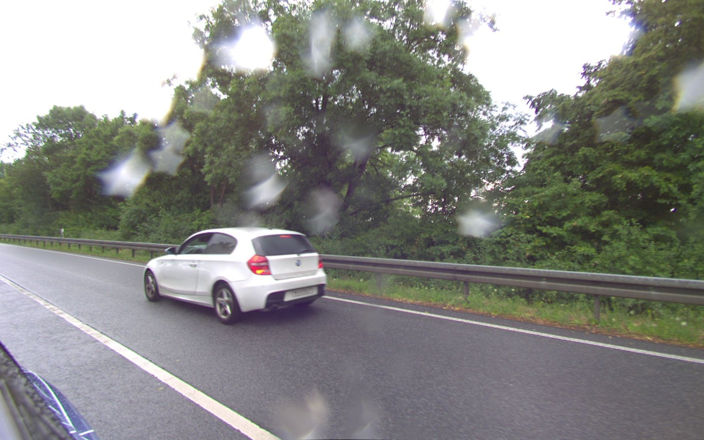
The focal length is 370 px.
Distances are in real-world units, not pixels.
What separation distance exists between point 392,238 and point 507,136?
4643 millimetres

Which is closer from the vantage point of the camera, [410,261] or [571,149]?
[410,261]

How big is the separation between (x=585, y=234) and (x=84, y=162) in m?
31.7

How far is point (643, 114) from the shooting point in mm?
8457

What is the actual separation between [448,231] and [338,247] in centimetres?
608

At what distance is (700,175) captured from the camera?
7.20 m

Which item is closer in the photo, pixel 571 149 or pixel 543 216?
pixel 543 216

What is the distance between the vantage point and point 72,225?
31.9m

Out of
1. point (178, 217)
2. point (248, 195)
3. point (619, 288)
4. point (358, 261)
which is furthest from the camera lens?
point (178, 217)

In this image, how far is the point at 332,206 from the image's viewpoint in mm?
13519

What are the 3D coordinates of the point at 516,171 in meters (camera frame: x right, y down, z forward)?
(4.81, -1.31, 10.33)

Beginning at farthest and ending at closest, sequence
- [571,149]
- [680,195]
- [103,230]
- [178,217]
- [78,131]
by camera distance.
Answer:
[78,131] → [103,230] → [178,217] → [571,149] → [680,195]

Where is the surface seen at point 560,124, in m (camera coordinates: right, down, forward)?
(5.50, -2.34, 9.39)

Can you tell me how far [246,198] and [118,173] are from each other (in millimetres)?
18754

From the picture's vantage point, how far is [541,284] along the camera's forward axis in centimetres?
571

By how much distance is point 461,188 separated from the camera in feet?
36.8

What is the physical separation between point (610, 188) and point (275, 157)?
10723 millimetres

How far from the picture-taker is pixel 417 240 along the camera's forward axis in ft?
31.3

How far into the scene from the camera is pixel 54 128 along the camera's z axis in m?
32.4

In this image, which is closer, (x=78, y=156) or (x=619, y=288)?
(x=619, y=288)

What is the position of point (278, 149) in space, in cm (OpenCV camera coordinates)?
(-267, -263, 1432)

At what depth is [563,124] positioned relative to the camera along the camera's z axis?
9.32 meters

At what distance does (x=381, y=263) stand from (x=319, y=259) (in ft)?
3.29
